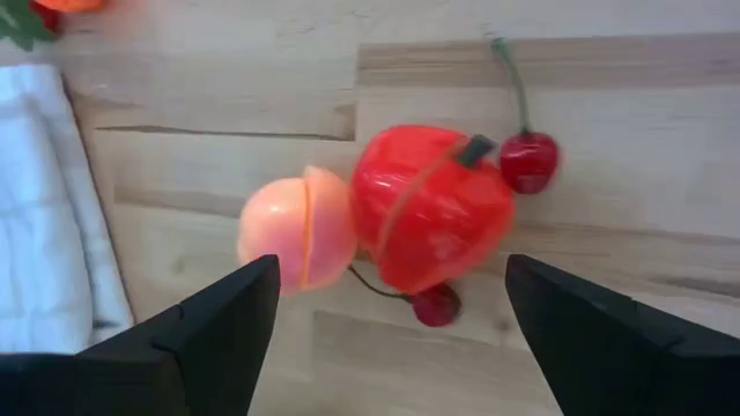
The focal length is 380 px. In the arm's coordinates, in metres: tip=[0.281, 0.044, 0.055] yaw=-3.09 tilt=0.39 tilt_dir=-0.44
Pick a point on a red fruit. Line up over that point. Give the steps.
Red fruit: at (530, 154)
Spot straight below the gripper: (419, 251)
Offset right in the picture ≈ 0.034 m
Offset up in the picture ≈ 0.032 m
Picture right, in the arm's axes = (cos(yaw), sin(yaw)) = (cos(-3.09), sin(-3.09)) = (-0.999, -0.052)
Picture up, in the arm's axes = (-sin(yaw), cos(yaw)) = (0.052, -0.999)
Move = offset right × picture right + offset up × picture up = 0.034 × (-0.999, -0.052) + 0.032 × (0.052, -0.999) = (-0.032, -0.034) m
Target = tip + move = (0.281, 0.044) + (-0.032, -0.034) = (0.249, 0.010) m
Length of the move = √((-0.032)² + (-0.034)²) = 0.047 m
Already lined up (within 0.02 m)? 0.047 ≥ 0.02, so no
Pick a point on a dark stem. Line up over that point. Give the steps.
Dark stem: at (500, 42)
Spot straight below the gripper: (419, 251)
Offset right in the picture ≈ 0.020 m
Offset up in the picture ≈ 0.076 m
Picture right, in the arm's axes = (cos(yaw), sin(yaw)) = (cos(-3.09), sin(-3.09)) = (-0.999, -0.052)
Picture up, in the arm's axes = (-sin(yaw), cos(yaw)) = (0.052, -0.999)
Move = offset right × picture right + offset up × picture up = 0.020 × (-0.999, -0.052) + 0.076 × (0.052, -0.999) = (-0.016, -0.077) m
Target = tip + move = (0.281, 0.044) + (-0.016, -0.077) = (0.265, -0.033) m
Length of the move = √((-0.016)² + (-0.077)²) = 0.079 m
Already lined up (within 0.02 m)? 0.079 ≥ 0.02, so no
